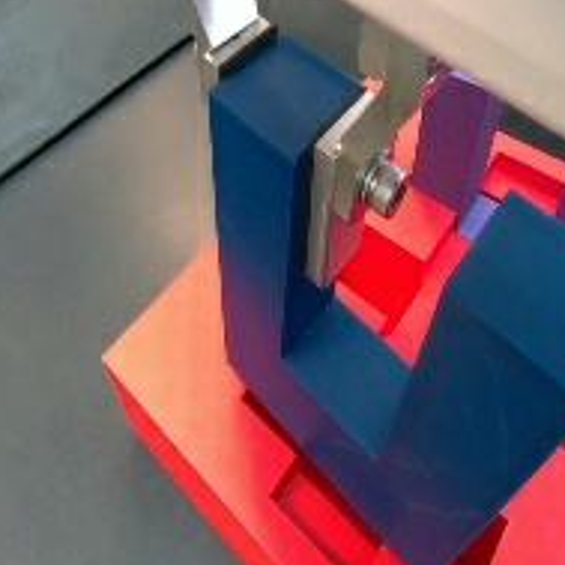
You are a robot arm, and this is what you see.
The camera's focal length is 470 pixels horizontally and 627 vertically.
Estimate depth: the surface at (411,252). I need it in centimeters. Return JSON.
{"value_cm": 24.1}

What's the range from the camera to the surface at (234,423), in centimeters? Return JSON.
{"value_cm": 19.6}

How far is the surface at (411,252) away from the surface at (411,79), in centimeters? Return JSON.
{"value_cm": 14.2}

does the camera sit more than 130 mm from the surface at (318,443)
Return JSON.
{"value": true}

